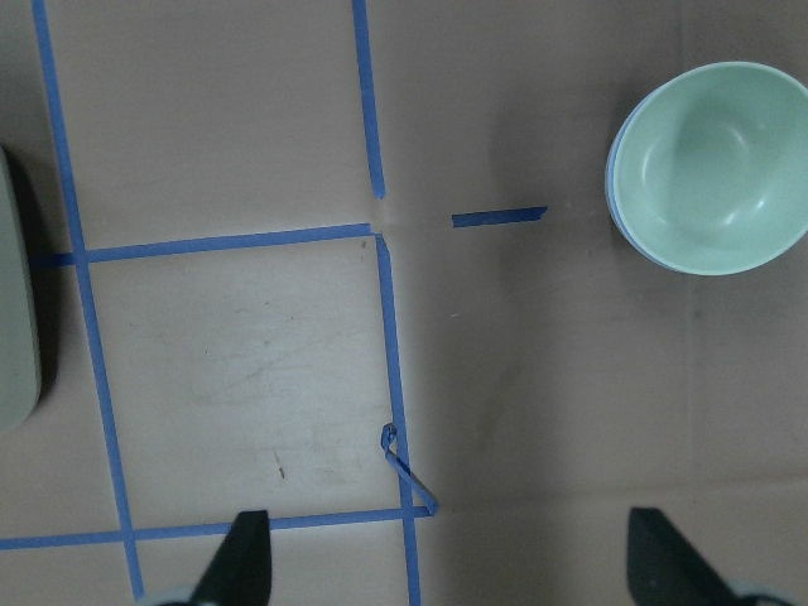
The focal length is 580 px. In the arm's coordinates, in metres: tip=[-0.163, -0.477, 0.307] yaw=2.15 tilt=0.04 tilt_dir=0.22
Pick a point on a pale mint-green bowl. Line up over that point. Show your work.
Pale mint-green bowl: at (708, 164)
Where the gripper would land: (429, 319)
Gap right in the image ≈ 0.209 m
Gap up in the image ≈ 0.119 m
Image right, in the arm's axes = (cos(yaw), sin(yaw)) = (cos(2.15), sin(2.15)) = (-0.547, 0.837)
Image up, in the arm's axes = (-sin(yaw), cos(yaw)) = (-0.837, -0.547)
Move = gap right × image right + gap up × image up = 0.209 × (-0.547, 0.837) + 0.119 × (-0.837, -0.547) = (-0.214, 0.110) m
Goal = tip + move = (-0.163, -0.477) + (-0.214, 0.110) = (-0.377, -0.367) m
Distance to move = √((-0.214)² + 0.110²) = 0.241 m
Lined up before moving (within 0.02 m)? 0.241 ≥ 0.02, so no
